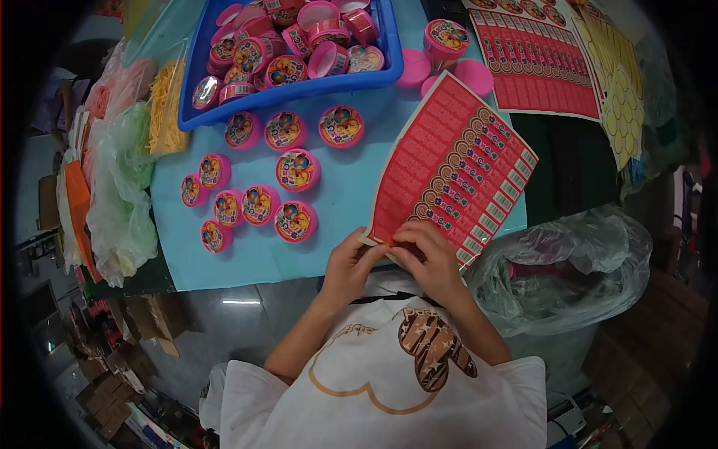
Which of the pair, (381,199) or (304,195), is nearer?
(381,199)

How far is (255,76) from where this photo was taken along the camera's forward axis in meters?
0.278

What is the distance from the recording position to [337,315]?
282 millimetres

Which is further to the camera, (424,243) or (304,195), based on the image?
(304,195)

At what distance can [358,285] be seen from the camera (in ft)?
0.916

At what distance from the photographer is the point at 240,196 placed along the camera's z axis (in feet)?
1.072

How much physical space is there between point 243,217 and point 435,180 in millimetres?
305

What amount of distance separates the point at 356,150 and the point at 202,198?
0.298 meters

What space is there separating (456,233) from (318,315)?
233mm

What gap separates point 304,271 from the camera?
14.86 inches

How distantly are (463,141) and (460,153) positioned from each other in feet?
0.061

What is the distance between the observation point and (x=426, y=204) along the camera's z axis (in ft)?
1.048

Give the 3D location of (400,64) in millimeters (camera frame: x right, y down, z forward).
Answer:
(41, -204, 226)

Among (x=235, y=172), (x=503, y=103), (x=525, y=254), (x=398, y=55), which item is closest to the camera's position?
(x=398, y=55)

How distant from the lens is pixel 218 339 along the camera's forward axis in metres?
1.312

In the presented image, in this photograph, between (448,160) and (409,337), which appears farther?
(448,160)

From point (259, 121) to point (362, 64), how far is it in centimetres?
19.4

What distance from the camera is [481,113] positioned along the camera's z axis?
0.272 m

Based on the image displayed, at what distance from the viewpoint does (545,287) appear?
1.912 feet

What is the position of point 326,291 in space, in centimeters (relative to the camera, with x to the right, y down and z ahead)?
(-5.2, 7.8, 28.3)

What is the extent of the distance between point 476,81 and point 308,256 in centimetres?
39.5

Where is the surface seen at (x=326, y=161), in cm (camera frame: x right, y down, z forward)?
(-6.1, -10.4, 33.1)

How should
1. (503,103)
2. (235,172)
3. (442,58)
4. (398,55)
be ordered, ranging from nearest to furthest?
1. (398,55)
2. (442,58)
3. (503,103)
4. (235,172)
